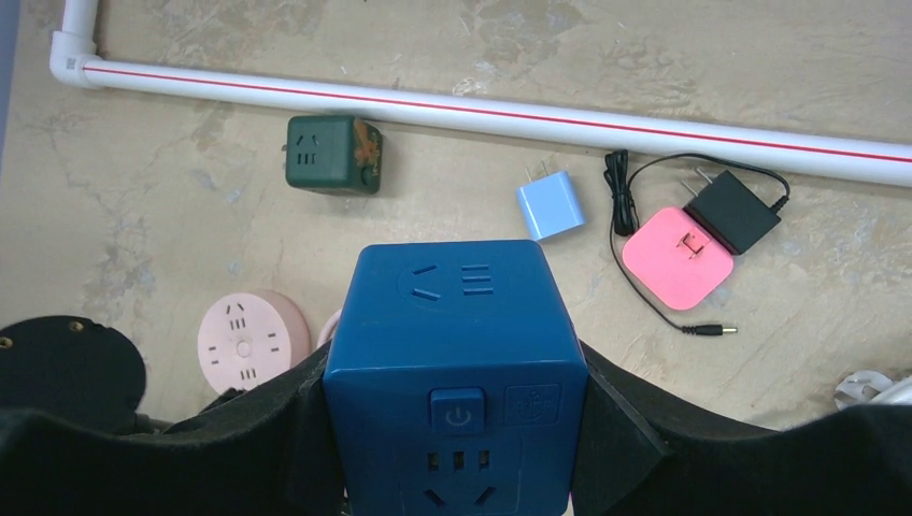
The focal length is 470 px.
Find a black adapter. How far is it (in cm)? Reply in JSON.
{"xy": [737, 210], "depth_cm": 31.2}
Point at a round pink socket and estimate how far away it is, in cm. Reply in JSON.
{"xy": [255, 341], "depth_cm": 40.9}
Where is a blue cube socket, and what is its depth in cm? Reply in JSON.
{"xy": [457, 355], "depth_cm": 9.5}
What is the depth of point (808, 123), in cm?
32.0
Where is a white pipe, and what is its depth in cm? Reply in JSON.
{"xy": [484, 113], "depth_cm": 35.5}
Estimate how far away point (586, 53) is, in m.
0.359
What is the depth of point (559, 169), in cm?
36.5
